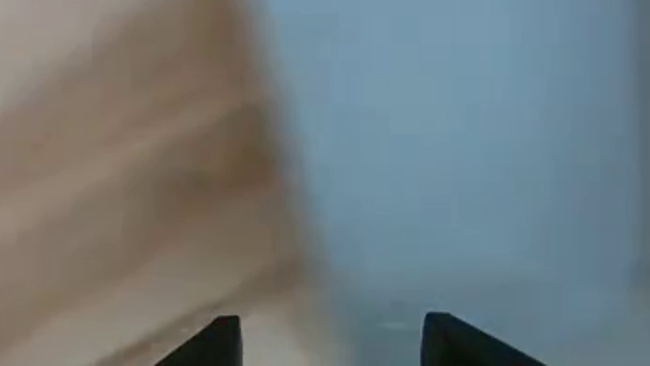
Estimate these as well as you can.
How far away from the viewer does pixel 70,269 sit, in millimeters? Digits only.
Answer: 175
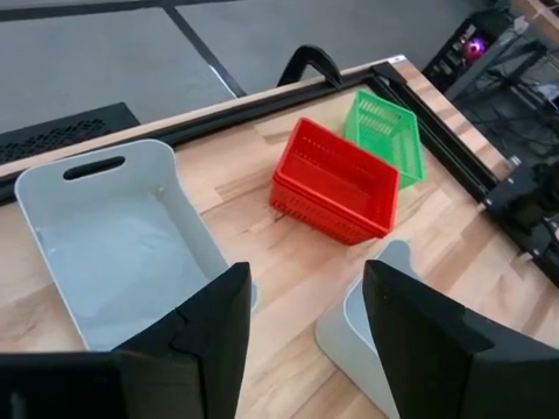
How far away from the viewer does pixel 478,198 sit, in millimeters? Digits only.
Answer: 682
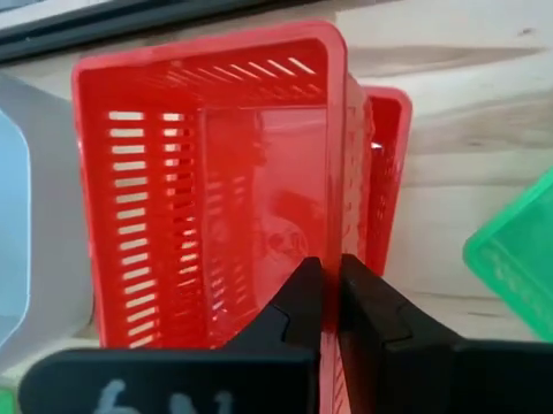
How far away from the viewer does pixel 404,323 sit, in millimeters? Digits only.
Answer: 65
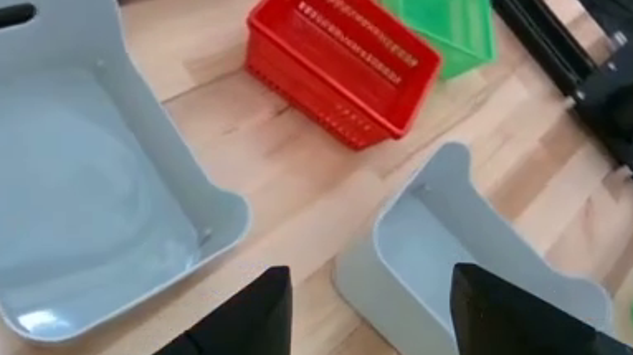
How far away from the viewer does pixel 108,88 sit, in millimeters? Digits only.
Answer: 388
